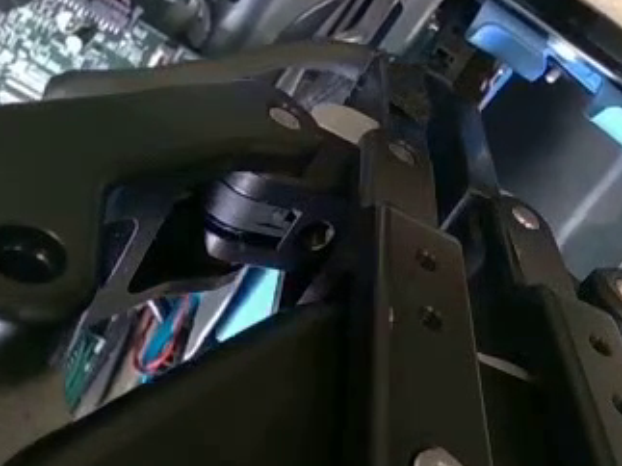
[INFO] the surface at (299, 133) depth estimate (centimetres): 11.3
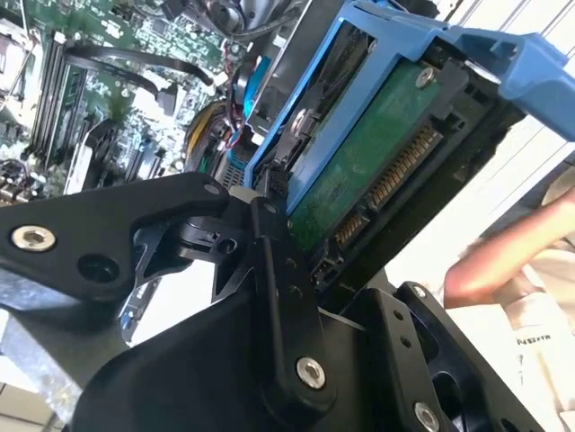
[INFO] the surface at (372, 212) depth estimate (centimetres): 9.9
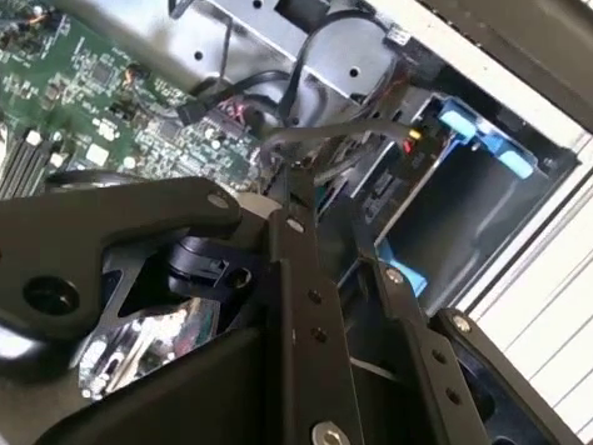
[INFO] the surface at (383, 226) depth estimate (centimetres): 23.9
